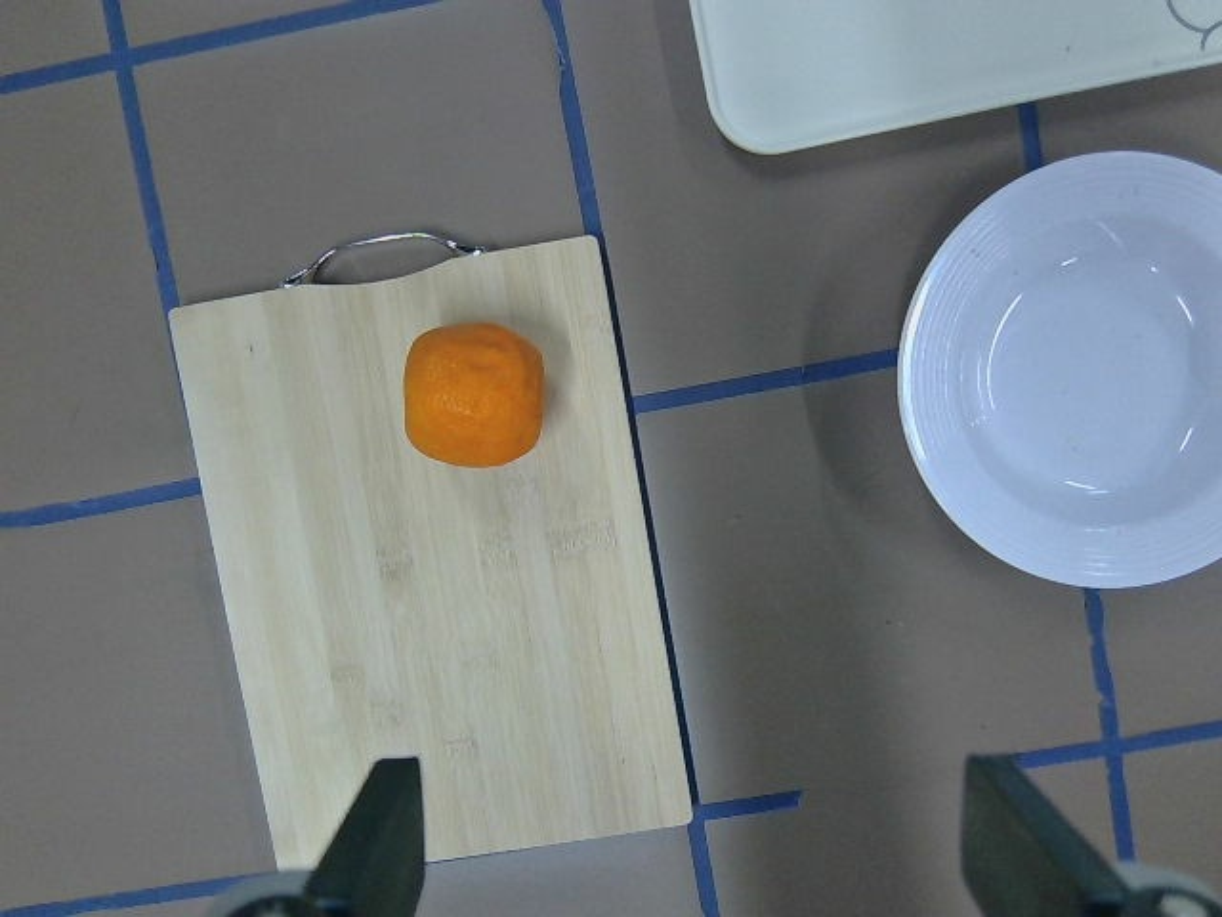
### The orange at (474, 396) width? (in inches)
3

